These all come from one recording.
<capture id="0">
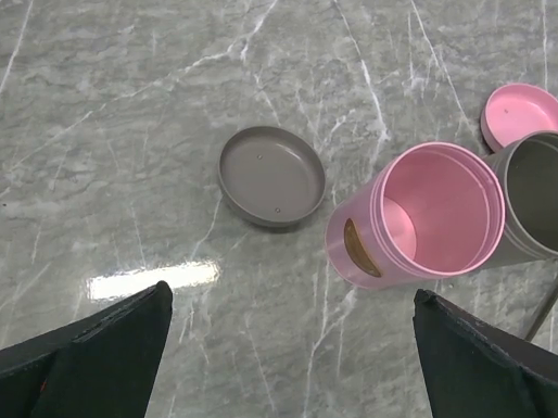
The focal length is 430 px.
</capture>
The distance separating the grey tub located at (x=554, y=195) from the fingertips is 0.35 meters.
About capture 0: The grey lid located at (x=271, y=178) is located 0.31 meters from the end effector's fingertips.
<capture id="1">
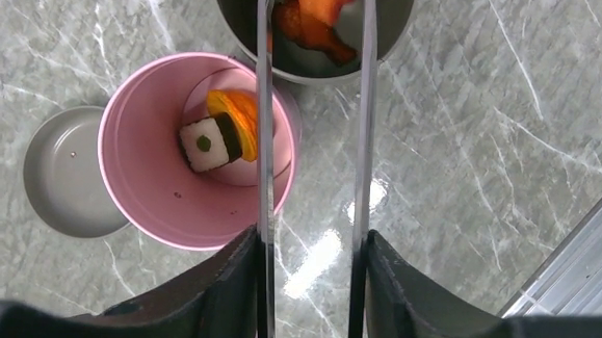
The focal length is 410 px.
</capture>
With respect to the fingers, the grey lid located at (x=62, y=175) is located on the left.
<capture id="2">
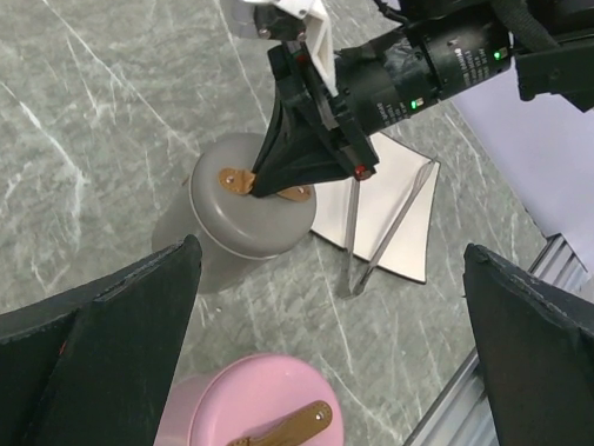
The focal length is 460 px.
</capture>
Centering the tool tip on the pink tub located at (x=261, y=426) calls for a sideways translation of 0.05 meters left.
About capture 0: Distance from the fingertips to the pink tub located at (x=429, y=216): 0.32 meters.
